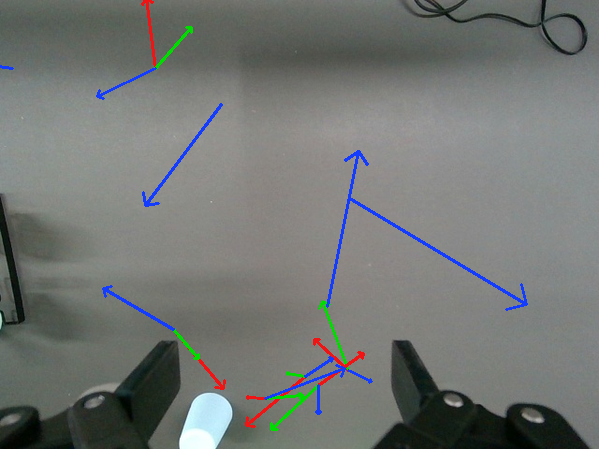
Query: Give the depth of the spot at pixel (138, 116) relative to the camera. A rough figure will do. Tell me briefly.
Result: Roughly 57 cm.
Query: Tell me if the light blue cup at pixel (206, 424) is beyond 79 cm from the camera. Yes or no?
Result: No.
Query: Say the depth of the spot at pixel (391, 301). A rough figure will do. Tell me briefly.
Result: The camera is 61 cm from the spot at pixel (391, 301).
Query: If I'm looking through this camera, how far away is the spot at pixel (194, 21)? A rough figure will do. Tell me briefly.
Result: The camera is 55 cm from the spot at pixel (194, 21).
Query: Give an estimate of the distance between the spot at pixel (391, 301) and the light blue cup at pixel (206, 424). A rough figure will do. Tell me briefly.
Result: Around 36 cm.
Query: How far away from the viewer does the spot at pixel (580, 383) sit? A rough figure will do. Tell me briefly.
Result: About 62 cm from the camera.
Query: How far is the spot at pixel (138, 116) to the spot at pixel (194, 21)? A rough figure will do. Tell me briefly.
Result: Around 17 cm.
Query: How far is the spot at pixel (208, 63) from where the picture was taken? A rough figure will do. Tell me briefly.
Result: The camera is 55 cm from the spot at pixel (208, 63).
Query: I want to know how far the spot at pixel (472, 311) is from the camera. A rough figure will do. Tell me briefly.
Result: Maybe 61 cm.
